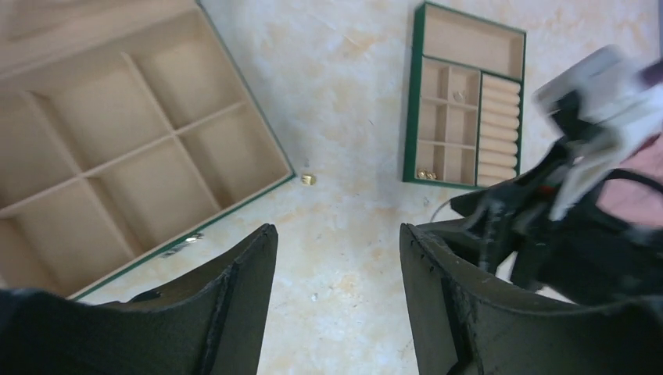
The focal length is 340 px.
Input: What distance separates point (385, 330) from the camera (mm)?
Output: About 390 millimetres
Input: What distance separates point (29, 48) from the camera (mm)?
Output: About 246 millimetres
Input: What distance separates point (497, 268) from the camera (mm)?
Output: About 203 millimetres
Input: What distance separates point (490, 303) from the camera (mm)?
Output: About 64 millimetres
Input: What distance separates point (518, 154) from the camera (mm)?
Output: About 432 millimetres
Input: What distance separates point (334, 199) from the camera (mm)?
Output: About 377 millimetres
